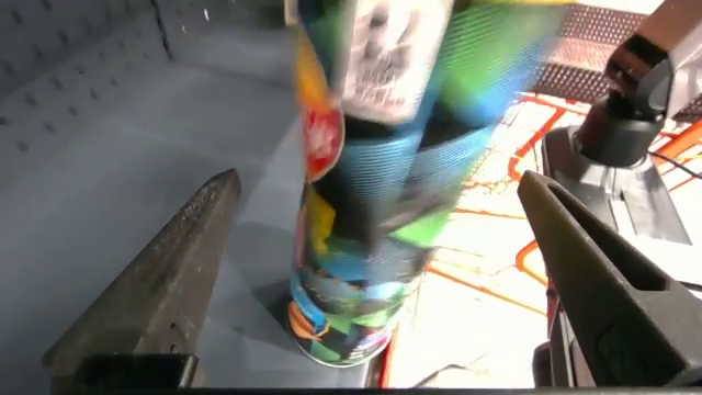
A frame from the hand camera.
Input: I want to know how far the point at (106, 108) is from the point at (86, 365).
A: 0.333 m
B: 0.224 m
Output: A
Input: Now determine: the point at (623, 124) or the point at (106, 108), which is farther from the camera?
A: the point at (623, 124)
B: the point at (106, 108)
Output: A
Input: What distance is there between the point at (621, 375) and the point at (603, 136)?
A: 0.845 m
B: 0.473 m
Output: B
